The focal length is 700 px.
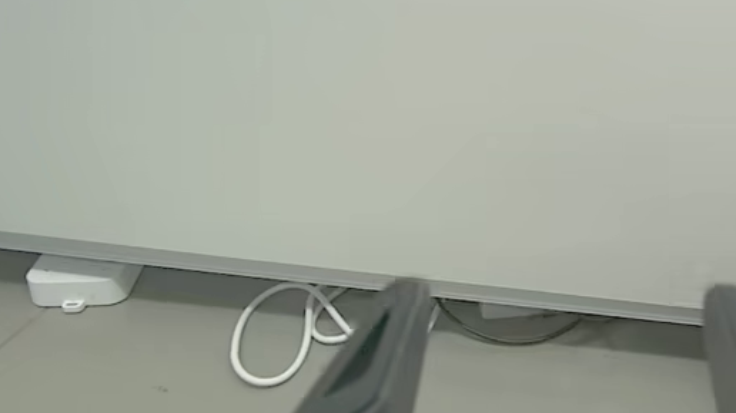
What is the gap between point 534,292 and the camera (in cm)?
66.2

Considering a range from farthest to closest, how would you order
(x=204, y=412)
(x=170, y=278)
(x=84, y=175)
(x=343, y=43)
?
(x=170, y=278) > (x=84, y=175) > (x=204, y=412) > (x=343, y=43)

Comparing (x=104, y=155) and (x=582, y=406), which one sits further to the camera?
(x=104, y=155)

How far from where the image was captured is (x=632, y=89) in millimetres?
540

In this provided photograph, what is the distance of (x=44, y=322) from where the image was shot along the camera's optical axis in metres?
0.81

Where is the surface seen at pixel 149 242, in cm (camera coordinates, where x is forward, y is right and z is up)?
(76.7, -20.6, -3.8)

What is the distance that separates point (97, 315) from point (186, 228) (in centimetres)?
15.4

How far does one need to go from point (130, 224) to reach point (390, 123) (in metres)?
0.29

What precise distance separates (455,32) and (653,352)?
0.38 metres

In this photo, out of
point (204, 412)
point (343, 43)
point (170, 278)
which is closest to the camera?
point (343, 43)

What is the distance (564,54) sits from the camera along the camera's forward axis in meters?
0.55

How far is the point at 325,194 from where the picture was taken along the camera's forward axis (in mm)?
676

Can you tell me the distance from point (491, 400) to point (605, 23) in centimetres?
35.5

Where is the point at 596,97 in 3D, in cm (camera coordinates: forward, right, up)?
(55.3, 18.1, 9.0)

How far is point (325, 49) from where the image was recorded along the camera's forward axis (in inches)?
23.89

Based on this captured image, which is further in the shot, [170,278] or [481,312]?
[170,278]

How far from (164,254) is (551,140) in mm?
404

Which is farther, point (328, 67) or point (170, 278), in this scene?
point (170, 278)

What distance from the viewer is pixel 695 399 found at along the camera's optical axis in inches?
24.37

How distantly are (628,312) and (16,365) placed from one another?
0.58m

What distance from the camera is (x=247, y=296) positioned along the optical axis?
32.34 inches

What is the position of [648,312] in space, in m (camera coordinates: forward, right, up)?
(0.636, 0.265, -0.102)

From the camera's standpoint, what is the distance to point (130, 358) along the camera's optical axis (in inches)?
29.39
